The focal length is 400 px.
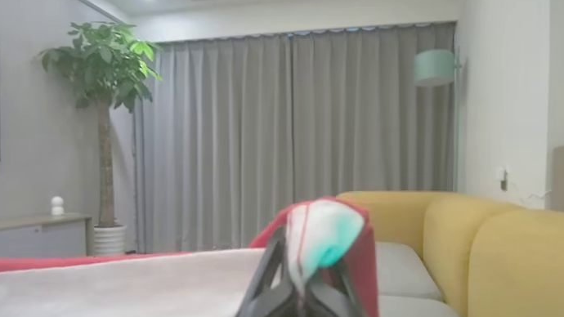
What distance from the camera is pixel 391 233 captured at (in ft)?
8.247

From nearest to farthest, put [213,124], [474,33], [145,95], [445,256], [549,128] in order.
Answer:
[549,128]
[445,256]
[474,33]
[145,95]
[213,124]

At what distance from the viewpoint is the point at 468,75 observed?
288.1cm

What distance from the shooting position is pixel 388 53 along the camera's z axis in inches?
138.41

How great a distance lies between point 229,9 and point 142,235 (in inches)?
89.19

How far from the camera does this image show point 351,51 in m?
3.591

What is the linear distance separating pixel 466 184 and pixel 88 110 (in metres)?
3.030

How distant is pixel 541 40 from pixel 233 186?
107.37 inches

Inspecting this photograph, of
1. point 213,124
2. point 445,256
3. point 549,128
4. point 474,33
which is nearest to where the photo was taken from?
point 549,128

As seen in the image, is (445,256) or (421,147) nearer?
(445,256)

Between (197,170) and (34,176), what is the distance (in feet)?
4.439

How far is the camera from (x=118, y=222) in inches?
139.94

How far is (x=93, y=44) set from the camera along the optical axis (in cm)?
313.1

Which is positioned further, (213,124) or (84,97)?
(213,124)

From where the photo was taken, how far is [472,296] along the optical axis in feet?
3.999

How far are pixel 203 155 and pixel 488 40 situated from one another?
251.3cm

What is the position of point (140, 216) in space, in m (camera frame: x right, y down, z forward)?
(-1.368, 0.562, 3.904)

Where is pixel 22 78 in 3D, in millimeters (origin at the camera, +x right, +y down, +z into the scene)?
(-1754, -539, 2837)

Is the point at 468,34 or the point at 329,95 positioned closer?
the point at 468,34

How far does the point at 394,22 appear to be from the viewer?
3.474 meters

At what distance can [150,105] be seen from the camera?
3979 millimetres

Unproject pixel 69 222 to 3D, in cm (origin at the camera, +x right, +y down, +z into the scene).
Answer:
(-140.1, 42.7, 267.2)

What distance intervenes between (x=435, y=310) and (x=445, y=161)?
2.391 m
